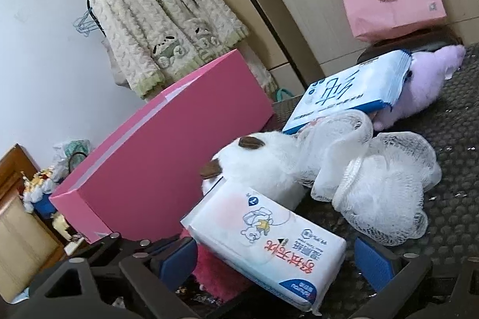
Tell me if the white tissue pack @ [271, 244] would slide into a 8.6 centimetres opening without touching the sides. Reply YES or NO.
YES

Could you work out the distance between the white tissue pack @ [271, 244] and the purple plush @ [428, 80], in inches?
About 7.2 inches.

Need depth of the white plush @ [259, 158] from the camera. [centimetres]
About 19.4 centimetres from the camera.

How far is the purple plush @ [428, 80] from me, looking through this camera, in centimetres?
Depth: 21.0 centimetres.

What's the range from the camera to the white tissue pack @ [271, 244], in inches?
It's about 5.8 inches away.

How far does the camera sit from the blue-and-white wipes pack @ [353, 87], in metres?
It's 0.235 metres away.

